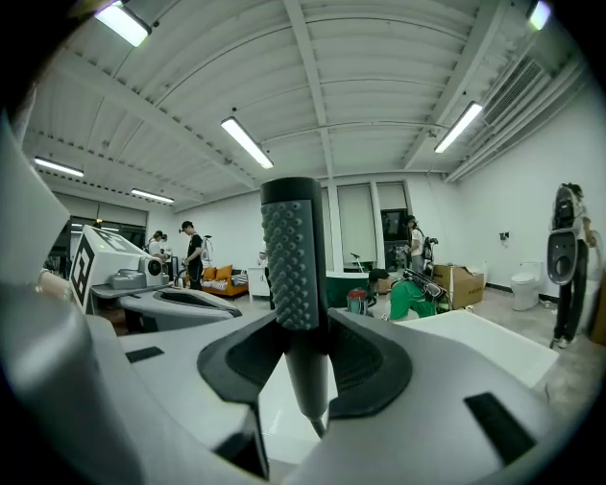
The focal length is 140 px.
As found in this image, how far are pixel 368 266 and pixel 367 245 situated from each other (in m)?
0.506

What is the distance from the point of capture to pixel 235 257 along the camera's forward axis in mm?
3890

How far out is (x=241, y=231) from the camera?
387.8 centimetres

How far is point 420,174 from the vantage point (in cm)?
278.0

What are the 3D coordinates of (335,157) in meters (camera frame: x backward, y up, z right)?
(-2.699, 1.782, 0.675)

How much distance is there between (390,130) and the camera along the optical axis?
5.997 feet

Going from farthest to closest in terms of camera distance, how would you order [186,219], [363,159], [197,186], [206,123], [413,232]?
1. [186,219]
2. [197,186]
3. [363,159]
4. [413,232]
5. [206,123]

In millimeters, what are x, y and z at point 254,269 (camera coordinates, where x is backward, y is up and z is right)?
(-3156, -609, -1083)

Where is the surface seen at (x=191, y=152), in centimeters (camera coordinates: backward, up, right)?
(-205.7, 168.0, -210.5)

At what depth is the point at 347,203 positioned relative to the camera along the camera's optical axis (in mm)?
3345

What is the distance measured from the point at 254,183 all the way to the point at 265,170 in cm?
55.8

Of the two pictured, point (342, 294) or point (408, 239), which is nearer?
point (342, 294)

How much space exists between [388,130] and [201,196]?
5109mm

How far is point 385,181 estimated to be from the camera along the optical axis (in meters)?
3.042

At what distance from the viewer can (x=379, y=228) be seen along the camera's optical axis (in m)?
3.080

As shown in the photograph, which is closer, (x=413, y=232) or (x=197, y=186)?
(x=413, y=232)

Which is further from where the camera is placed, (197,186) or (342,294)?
(197,186)

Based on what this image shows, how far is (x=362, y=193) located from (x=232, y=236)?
368.1 cm

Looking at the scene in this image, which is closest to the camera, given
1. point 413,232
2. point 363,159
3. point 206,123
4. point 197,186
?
point 206,123

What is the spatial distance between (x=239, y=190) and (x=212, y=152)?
5.220 feet

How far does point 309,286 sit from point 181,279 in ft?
10.644

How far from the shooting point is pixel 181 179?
2.839 meters

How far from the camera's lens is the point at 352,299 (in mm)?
1971
